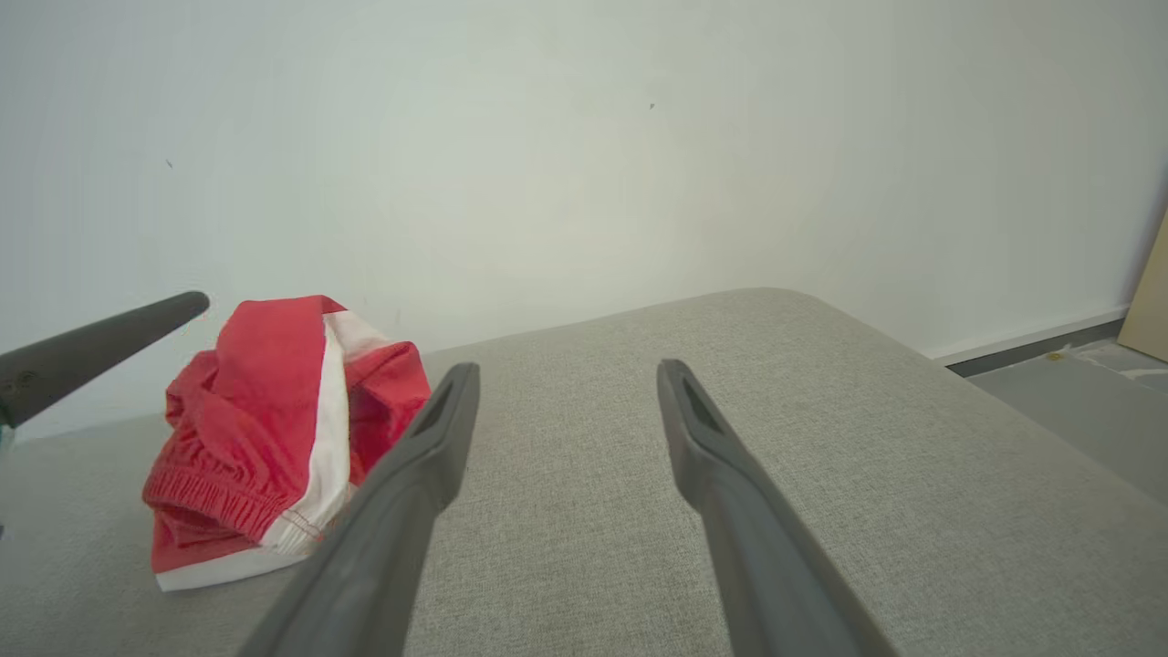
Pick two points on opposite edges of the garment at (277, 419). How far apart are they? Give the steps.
Real size ≈ 18.0 cm
Endpoints: (157, 575), (357, 317)
Apparent size = √((357 - 157)² + (575 - 317)²) = 326 px
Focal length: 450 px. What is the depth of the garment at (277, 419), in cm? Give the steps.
Distance = focal length × real size / apparent size = 450 × 18.0 / 326 = 24.8 cm
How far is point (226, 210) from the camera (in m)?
0.530
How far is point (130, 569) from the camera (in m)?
0.252
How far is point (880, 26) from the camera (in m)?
0.540
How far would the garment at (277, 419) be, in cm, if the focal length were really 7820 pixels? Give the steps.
Distance = focal length × real size / apparent size = 7820 × 18.0 / 326 = 431.8 cm
